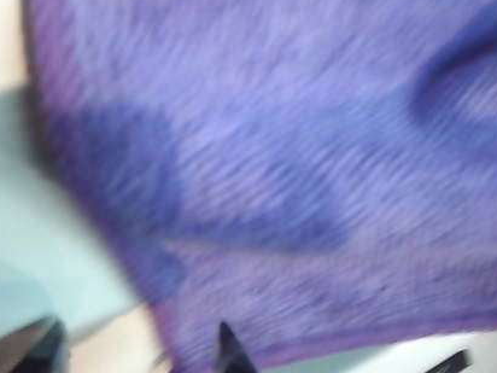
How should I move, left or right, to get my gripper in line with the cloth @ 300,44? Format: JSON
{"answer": "right"}

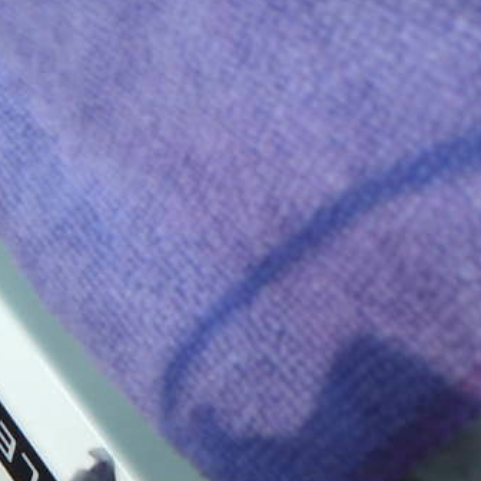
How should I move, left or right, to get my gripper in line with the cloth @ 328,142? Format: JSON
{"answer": "right"}

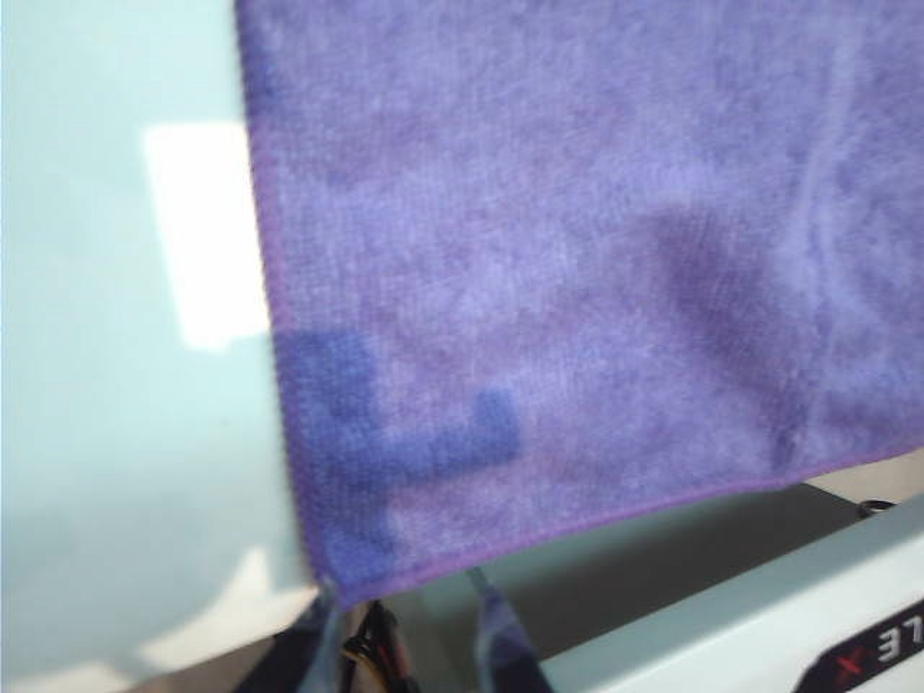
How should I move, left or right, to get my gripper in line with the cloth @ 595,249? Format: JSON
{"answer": "right"}

